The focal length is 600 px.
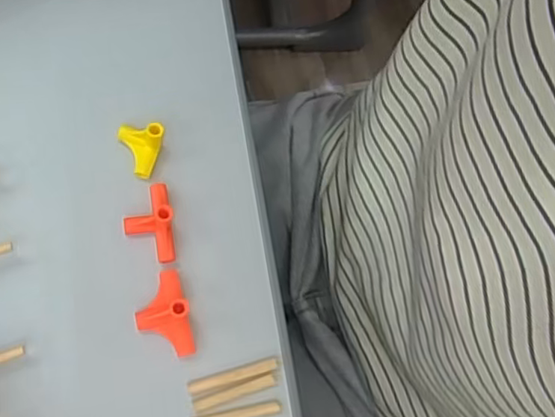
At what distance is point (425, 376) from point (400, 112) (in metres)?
0.149

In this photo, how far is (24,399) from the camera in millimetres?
292

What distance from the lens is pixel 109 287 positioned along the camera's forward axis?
314mm

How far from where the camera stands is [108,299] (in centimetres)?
31.2

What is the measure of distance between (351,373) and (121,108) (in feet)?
0.888

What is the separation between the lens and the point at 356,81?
3.718 feet

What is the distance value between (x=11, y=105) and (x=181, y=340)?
0.541 ft

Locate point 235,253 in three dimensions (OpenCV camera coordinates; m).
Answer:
(-0.025, 0.023, 0.337)

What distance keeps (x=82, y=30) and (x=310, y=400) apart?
0.334 metres

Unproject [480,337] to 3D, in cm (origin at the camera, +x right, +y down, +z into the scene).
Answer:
(8.6, 5.4, 30.7)

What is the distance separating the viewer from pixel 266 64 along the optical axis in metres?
1.129

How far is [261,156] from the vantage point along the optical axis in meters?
0.531

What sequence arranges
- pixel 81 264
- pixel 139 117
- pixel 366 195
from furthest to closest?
pixel 366 195 → pixel 139 117 → pixel 81 264

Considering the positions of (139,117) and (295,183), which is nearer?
(139,117)

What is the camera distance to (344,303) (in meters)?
0.470

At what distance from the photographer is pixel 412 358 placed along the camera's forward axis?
1.287 feet

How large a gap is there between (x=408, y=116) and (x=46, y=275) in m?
0.223

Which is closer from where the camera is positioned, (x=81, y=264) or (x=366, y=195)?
(x=81, y=264)

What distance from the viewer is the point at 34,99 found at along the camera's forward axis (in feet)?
1.094

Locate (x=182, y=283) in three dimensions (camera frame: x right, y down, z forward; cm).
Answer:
(-5.1, 3.8, 32.3)

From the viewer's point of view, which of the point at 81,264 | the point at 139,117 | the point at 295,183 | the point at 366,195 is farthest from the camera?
the point at 295,183

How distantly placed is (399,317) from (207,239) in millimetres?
140
